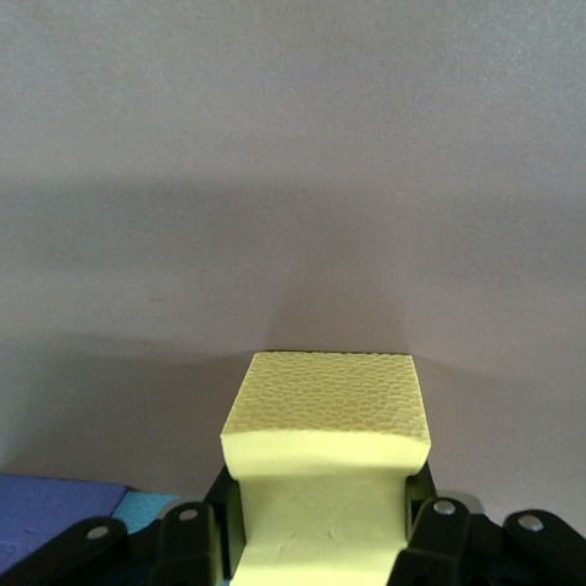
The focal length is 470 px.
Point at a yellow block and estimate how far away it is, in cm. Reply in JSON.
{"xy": [325, 436], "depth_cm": 12.6}
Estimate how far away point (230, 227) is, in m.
0.172
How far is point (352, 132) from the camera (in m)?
0.160
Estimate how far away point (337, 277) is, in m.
0.176
